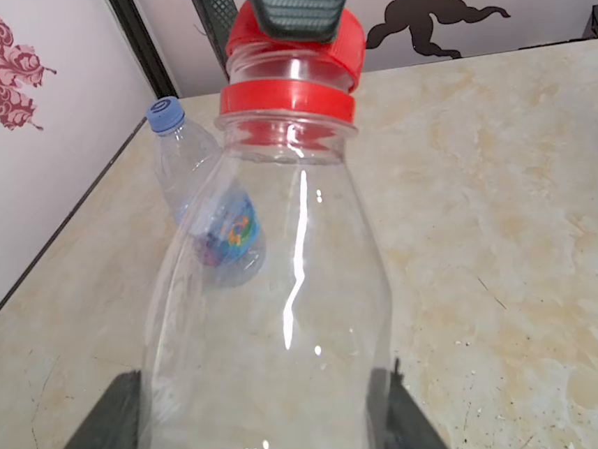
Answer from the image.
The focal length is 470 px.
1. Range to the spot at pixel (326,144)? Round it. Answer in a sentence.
It's roughly 10 cm from the lens.
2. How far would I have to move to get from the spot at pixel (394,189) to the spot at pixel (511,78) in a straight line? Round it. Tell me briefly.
Close to 22 cm.
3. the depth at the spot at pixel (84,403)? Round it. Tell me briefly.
Estimated at 46 cm.
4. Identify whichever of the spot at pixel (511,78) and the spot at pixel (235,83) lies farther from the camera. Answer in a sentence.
It would be the spot at pixel (511,78).
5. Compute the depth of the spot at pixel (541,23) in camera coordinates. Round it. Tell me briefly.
Somewhere near 68 cm.
